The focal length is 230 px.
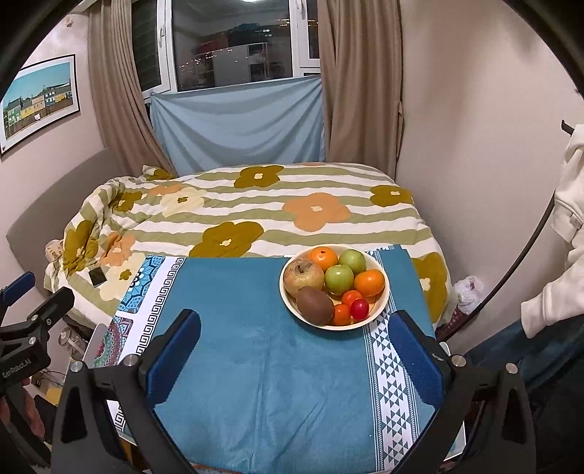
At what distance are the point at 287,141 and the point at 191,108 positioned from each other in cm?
77.3

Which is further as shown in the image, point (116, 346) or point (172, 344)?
point (116, 346)

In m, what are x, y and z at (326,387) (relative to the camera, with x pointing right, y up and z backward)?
(0.050, -0.204, -0.285)

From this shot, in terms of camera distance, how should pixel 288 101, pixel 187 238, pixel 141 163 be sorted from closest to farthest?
1. pixel 187 238
2. pixel 288 101
3. pixel 141 163

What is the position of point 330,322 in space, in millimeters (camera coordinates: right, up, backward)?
(60, -118, -344)

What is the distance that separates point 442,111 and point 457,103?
127mm

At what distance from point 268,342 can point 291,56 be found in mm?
1637

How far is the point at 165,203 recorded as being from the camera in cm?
106.4

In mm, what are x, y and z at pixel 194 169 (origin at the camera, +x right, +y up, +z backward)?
(-782, 642, -1594)

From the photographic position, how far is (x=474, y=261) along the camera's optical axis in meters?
0.706

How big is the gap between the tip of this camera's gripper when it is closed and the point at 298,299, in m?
0.215

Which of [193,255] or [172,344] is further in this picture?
[193,255]

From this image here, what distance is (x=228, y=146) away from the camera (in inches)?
59.01

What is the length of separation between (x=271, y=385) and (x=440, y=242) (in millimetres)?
1056

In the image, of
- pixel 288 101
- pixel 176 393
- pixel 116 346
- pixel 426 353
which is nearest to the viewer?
pixel 426 353

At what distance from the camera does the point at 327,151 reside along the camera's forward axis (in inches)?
57.05

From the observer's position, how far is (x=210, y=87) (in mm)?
1226

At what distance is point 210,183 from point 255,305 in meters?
1.028

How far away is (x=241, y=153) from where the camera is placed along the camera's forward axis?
60.91 inches

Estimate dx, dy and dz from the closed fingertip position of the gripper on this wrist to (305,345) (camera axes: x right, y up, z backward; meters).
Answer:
(0.020, -0.119, -0.213)

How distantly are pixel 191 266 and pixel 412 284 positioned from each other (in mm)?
490

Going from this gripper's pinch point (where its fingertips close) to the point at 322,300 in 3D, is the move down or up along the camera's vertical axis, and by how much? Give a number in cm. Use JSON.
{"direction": "down", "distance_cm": 4.0}

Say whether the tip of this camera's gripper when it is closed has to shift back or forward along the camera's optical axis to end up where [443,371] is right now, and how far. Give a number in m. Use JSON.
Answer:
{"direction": "back", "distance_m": 0.070}

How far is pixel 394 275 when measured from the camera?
0.432 metres

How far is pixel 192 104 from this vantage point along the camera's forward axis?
125.6 cm

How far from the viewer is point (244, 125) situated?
1414 millimetres
